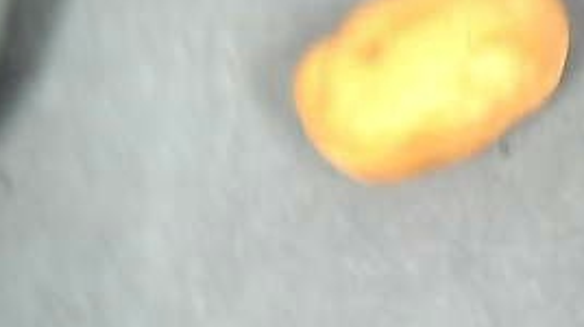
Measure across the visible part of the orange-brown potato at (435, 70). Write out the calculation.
Real size ≈ 9.3 cm
Opposite edges: (303, 121), (568, 20)
Apparent size = √((568 - 303)² + (121 - 20)²) = 284 px
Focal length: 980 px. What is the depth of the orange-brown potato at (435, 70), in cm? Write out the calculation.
Distance = focal length × real size / apparent size = 980 × 9.3 / 284 = 32.1 cm
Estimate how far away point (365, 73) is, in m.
0.314
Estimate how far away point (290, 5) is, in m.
0.383
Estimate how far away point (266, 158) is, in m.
0.374
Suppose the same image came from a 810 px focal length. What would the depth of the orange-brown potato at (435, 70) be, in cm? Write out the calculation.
Distance = focal length × real size / apparent size = 810 × 9.3 / 284 = 26.5 cm
